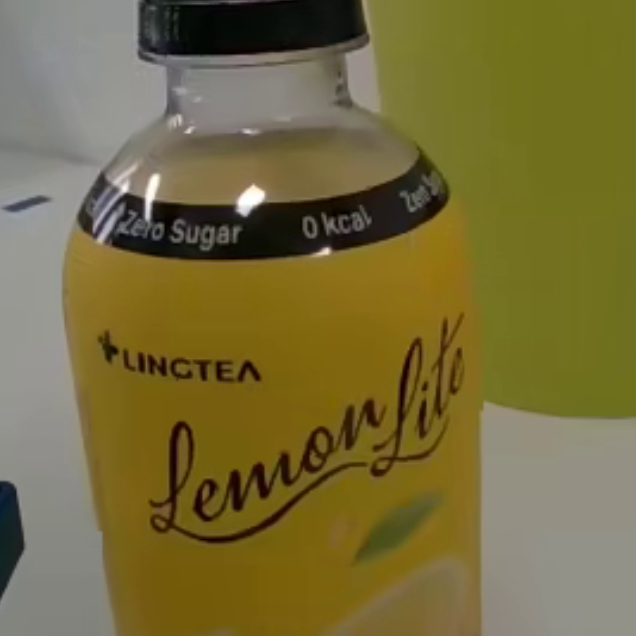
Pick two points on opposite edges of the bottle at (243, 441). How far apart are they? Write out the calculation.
Real size ~ 5.8 cm
Edge pixels: (85, 453), (480, 424)
Size in the image = sqrt((480 - 85)**2 + (453 - 424)**2) = 396 px
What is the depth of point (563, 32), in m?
0.322
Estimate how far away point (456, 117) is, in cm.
35.5
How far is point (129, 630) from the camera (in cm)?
14.0
